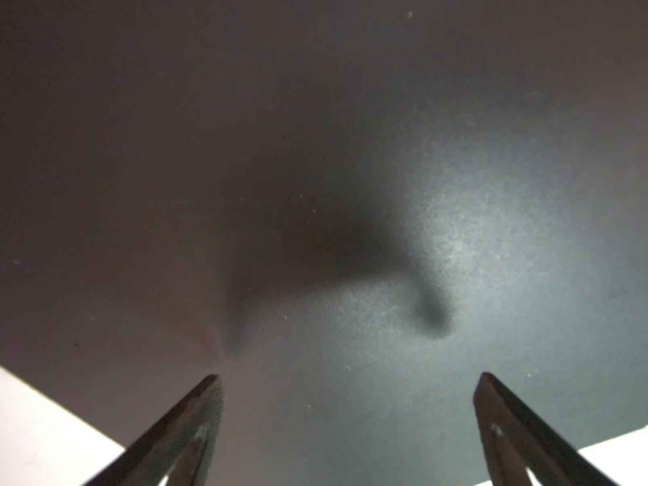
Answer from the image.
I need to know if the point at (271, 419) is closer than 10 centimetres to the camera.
No.

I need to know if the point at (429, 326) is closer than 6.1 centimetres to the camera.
No.

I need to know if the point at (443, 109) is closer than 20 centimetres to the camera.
Yes.

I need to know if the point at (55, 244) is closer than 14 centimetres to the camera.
Yes.

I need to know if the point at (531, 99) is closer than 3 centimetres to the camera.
No.

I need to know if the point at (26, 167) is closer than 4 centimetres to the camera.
No.

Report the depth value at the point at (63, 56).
6.7 centimetres.

